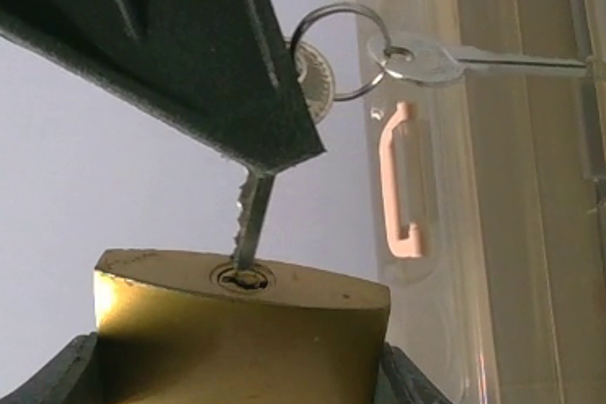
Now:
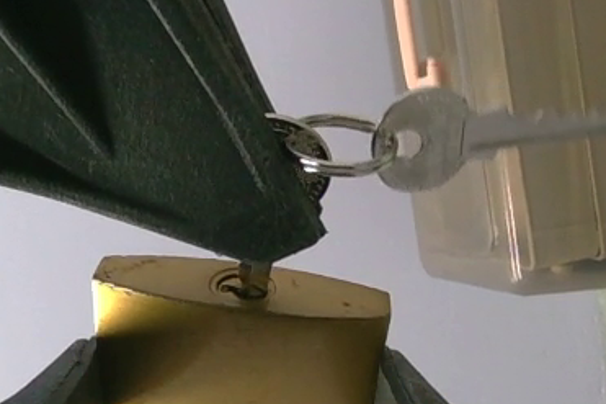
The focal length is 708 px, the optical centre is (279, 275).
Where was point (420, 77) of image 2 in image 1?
[402, 239]
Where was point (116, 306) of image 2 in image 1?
moved
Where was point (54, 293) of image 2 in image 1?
out of view
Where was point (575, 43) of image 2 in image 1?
[541, 222]
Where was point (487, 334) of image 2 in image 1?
out of view
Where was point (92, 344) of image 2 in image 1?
on the gripper
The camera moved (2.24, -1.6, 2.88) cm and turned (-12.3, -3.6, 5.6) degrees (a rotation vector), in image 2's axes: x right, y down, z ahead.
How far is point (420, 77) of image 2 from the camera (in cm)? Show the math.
Same point in image 1: (402, 239)
Lens distortion: small
Without the rotation = (402, 239) rotated by (12.3, 3.6, -5.6) degrees = (442, 66)
Parallax in x = 442 - 420 = 22 px
Pixels from centre = 442 - 279 = 163 px
Depth = (focal length * move right - pixels from centre * move ahead) / parallax = (708 * 2.24 - 163 * 2.88) / 22 = (1585.92 - 469.44) / 22 = 1116.48 / 22 = 50.7 cm
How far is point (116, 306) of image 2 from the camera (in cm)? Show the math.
Same point in image 1: it moved, so can't triangulate
Estimated depth ~ 13.3 cm
